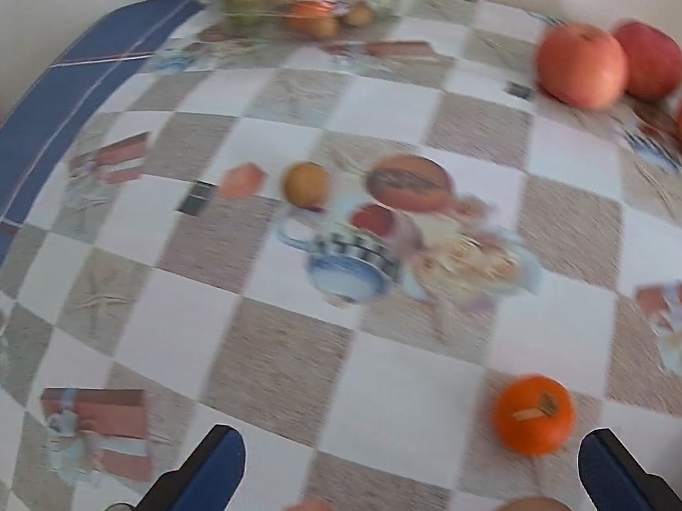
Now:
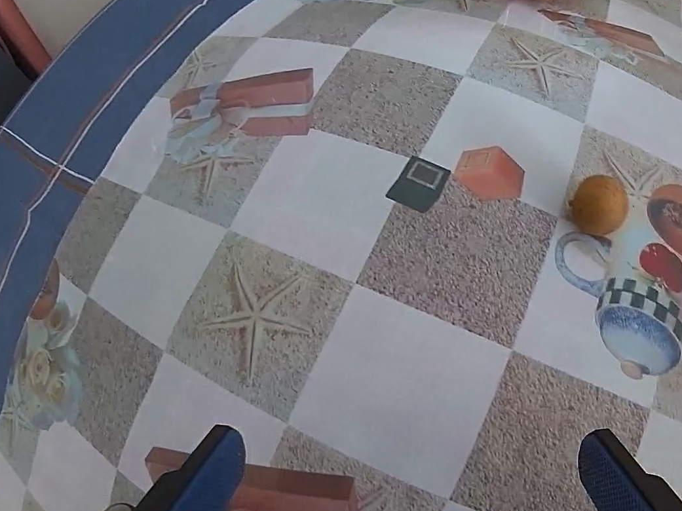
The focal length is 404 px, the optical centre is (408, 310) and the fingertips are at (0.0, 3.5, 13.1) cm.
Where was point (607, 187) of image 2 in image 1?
[297, 169]
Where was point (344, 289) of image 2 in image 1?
[148, 272]
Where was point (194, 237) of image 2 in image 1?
[74, 253]
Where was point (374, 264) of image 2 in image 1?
[163, 253]
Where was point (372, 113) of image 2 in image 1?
[177, 156]
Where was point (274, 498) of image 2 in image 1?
[103, 409]
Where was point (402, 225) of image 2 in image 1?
[181, 226]
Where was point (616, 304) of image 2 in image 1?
[323, 254]
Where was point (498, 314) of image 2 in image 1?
[234, 273]
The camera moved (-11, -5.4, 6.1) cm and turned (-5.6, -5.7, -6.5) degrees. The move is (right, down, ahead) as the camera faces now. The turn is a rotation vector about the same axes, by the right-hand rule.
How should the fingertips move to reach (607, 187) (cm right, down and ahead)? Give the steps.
In image 1: (297, 169)
Lens distortion: too large to triangulate
Estimated depth ≈ 14.2 cm
Right of the camera ≈ 8.0 cm
Down from the camera ≈ -4.9 cm
Offset = (right, down, depth) - fingertips = (8.0, -4.9, 14.2) - (0.0, 3.5, 13.1) = (8.0, -8.4, 1.1) cm
Between the fingers? no
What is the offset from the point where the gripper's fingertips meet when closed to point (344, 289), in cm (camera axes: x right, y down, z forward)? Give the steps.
In image 1: (148, 272)
Lens distortion: too large to triangulate
Estimated depth ≈ 16.2 cm
Right of the camera = (x - centre x) * depth / focal length = (344 - 408) * 16.2 / 404 = -2.6 cm
Down from the camera = (y - centre y) * depth / focal length = (289 - 310) * 16.2 / 404 = -0.8 cm
Offset = (right, down, depth) - fingertips = (-2.6, -0.8, 16.2) - (0.0, 3.5, 13.1) = (-2.6, -4.3, 3.1) cm
Between the fingers? no
